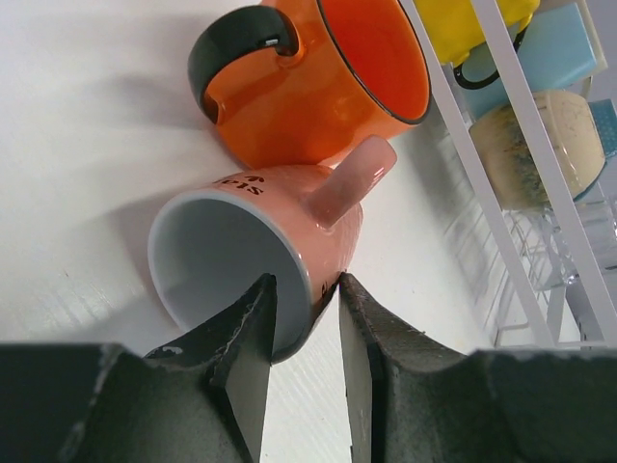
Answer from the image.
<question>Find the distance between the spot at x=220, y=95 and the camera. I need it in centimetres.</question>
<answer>16.3</answer>
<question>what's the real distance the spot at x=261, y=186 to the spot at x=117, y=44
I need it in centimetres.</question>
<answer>10.4</answer>
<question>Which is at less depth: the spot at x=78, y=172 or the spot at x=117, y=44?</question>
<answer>spot at x=78, y=172</answer>
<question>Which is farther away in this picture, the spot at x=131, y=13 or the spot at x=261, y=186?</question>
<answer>spot at x=131, y=13</answer>
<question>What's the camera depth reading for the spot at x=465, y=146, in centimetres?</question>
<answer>32.0</answer>
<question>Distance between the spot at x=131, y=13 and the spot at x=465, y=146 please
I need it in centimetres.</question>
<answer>26.1</answer>
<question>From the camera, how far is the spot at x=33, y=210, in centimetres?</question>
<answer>12.8</answer>
